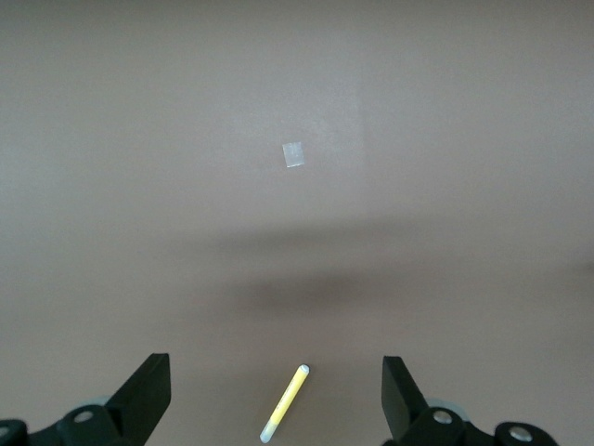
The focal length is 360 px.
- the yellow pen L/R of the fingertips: right
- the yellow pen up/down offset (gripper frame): 17.3 cm down
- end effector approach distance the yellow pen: 33.1 cm
